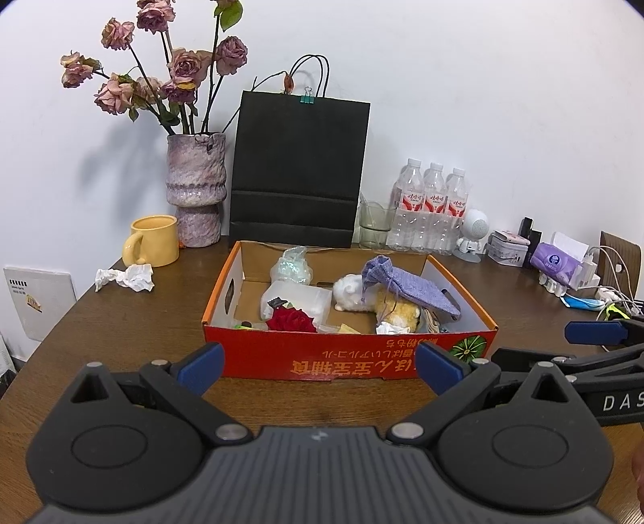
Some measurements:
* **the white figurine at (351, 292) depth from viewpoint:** 0.421 meters
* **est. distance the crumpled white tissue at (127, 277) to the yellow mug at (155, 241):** 0.088 meters
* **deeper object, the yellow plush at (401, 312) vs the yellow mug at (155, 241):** the yellow mug
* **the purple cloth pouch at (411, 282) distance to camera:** 0.395 meters
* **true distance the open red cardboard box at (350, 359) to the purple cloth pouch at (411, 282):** 0.155 meters
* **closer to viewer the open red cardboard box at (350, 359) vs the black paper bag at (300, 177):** the open red cardboard box
